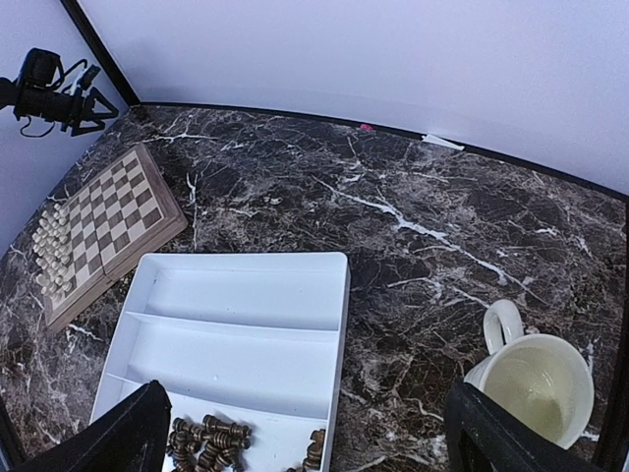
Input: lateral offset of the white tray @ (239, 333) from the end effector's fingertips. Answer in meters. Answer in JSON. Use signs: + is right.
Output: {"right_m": -0.072}
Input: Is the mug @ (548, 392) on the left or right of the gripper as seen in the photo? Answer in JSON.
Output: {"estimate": "right"}
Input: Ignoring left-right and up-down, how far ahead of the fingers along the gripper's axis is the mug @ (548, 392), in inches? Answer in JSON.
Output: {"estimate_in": 3.1}
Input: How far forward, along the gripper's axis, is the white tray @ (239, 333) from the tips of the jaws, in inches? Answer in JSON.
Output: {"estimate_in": 8.1}
